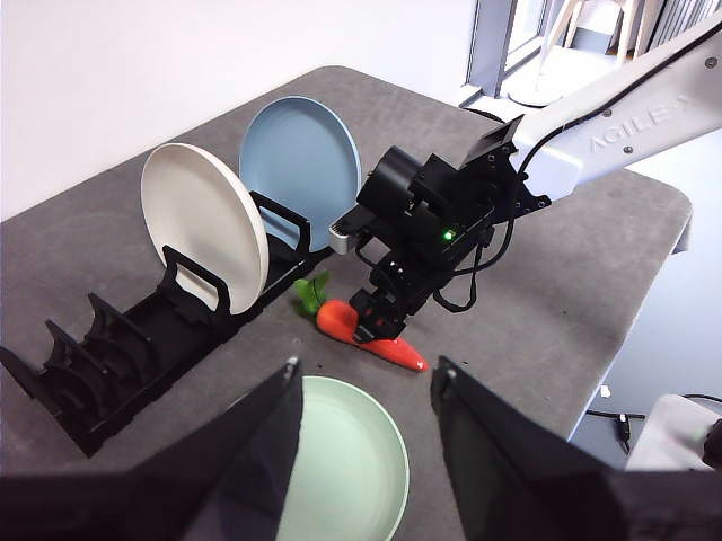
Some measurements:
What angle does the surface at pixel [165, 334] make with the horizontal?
2°.
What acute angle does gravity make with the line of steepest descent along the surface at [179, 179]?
7°.
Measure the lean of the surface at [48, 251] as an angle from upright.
90°.
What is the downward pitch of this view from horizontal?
45°.
